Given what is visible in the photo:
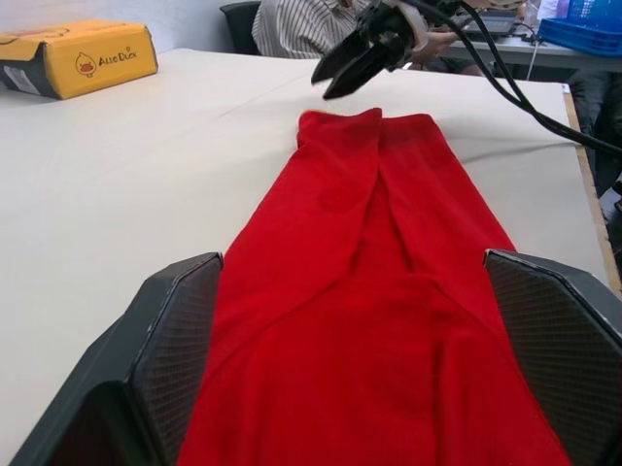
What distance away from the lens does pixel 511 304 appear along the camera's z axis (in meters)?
0.087

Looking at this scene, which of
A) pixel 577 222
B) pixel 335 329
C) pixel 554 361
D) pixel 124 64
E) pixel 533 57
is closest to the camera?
pixel 554 361

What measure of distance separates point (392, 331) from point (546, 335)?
125mm

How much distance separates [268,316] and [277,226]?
8.4cm

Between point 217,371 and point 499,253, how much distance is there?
137mm

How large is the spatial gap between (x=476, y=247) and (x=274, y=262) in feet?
0.428

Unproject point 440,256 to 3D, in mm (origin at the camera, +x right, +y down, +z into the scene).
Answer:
(81, 15, 239)

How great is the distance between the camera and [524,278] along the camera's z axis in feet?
0.264

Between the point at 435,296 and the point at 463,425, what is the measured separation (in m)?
0.071

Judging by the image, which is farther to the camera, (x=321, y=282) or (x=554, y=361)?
(x=321, y=282)

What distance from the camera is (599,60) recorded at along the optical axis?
3.010 ft

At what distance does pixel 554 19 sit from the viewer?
0.965 meters

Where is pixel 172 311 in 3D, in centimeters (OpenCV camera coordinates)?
(-2.5, 1.4, 6.8)

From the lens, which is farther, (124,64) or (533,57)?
(533,57)

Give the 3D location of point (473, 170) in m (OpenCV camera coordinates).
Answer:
(0.149, -0.057, 0.350)

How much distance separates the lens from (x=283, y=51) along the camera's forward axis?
984 millimetres

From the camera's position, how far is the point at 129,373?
0.055 m

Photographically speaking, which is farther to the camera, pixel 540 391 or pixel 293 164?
pixel 293 164

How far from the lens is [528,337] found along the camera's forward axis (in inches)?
3.17

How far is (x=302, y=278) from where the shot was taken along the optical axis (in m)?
0.228

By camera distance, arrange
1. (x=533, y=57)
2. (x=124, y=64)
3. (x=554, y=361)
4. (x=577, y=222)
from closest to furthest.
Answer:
(x=554, y=361), (x=577, y=222), (x=124, y=64), (x=533, y=57)

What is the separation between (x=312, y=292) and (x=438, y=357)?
0.075 m

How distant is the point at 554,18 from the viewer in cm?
96.5
